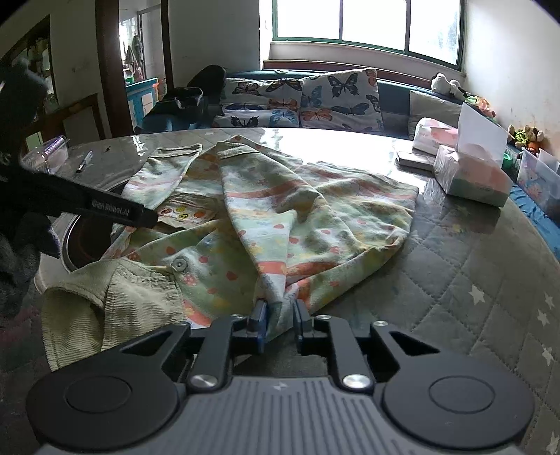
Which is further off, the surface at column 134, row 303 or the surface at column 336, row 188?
The surface at column 336, row 188.
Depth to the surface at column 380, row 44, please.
Roughly 196.7 cm.
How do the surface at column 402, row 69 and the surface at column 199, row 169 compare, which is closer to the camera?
the surface at column 199, row 169
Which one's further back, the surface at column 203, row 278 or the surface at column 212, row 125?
I'd go with the surface at column 212, row 125.
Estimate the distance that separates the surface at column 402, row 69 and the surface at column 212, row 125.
My estimate is 196.5 cm.
